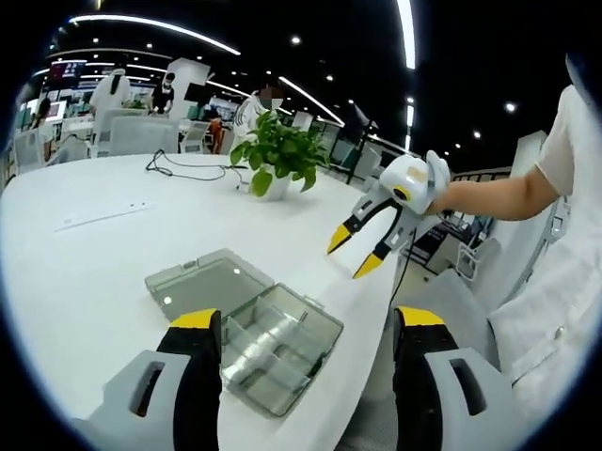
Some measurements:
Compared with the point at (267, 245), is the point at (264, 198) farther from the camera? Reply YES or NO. YES.
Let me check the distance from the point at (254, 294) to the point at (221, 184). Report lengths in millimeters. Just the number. 551
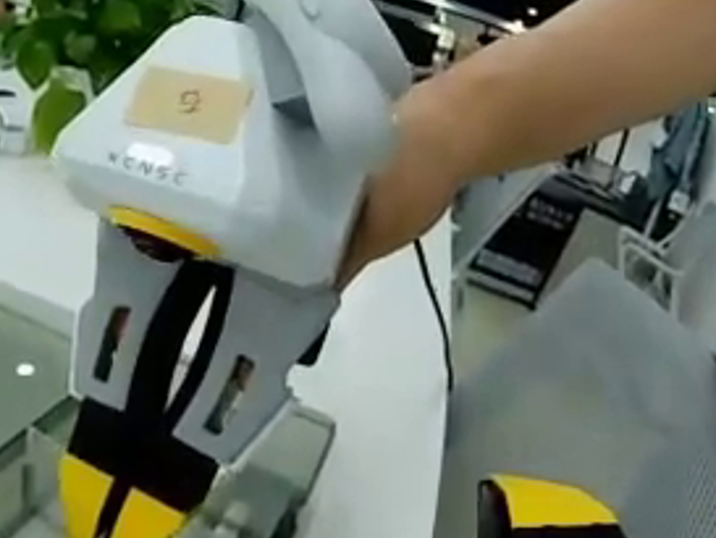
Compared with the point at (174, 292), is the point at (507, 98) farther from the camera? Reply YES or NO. YES.
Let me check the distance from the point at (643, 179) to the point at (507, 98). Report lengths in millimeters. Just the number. 2957
